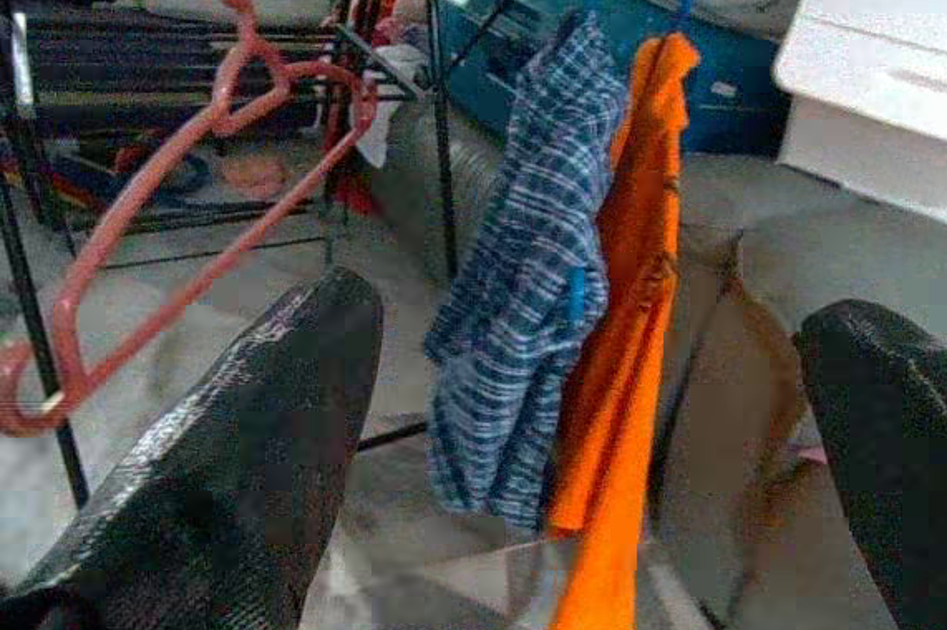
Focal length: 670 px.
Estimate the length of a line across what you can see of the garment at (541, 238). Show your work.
Actual size: about 37.4 cm
Edge pixels: (459, 509), (603, 35)
Size in the image = sqrt((603 - 459)^2 + (509 - 35)^2) = 495 px
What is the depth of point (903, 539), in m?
0.078
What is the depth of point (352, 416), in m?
0.089
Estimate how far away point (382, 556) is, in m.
0.945
